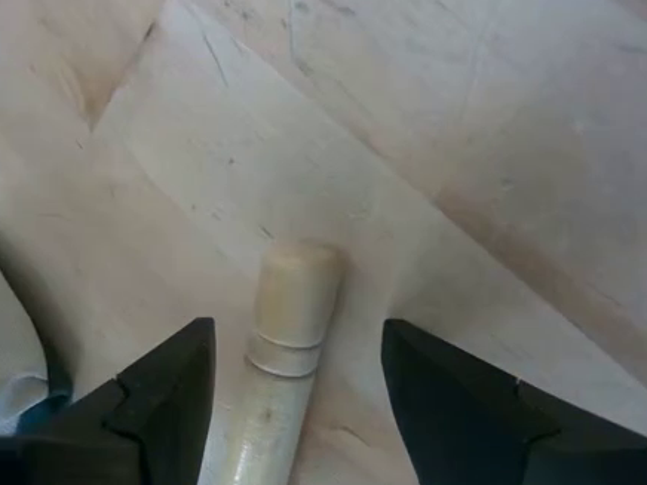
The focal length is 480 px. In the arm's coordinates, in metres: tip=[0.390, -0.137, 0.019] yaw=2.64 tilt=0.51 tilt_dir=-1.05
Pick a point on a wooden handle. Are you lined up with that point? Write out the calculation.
Wooden handle: at (301, 267)
Going straight down, the gripper lands at: (302, 338)
Error right in the image: about 0.003 m
Error up in the image: about 0.016 m
Image right, in the arm's axes = (cos(yaw), sin(yaw)) = (cos(2.64), sin(2.64)) = (-0.877, 0.481)
Image up, in the arm's axes = (-sin(yaw), cos(yaw)) = (-0.481, -0.877)
Move = error right * image right + error up * image up = 0.003 * (-0.877, 0.481) + 0.016 * (-0.481, -0.877) = (-0.010, -0.013) m
Goal = tip + move = (0.390, -0.137) + (-0.010, -0.013) = (0.380, -0.150) m
Distance to move = sqrt((-0.010)^2 + (-0.013)^2) = 0.016 m
Lined up (within 0.02 m)? 0.016 < 0.02, so yes
